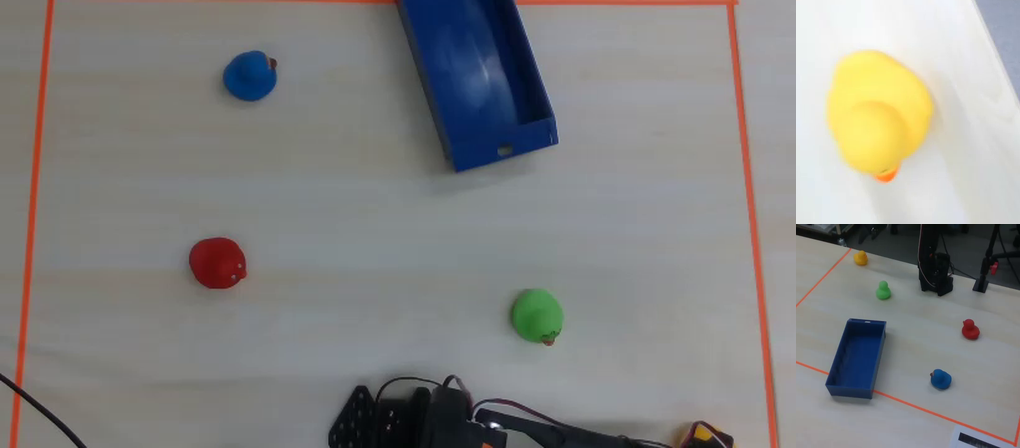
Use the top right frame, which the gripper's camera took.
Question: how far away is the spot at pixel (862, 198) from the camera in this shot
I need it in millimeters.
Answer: 203 millimeters.

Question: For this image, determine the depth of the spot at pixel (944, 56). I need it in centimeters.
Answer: 20.9 centimeters.

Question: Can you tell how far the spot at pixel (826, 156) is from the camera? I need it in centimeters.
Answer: 21.0 centimeters.

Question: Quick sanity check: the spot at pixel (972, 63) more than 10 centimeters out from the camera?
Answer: Yes.

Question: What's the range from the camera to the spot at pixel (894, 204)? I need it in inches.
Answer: 7.9 inches.

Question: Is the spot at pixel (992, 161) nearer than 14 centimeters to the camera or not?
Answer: No.

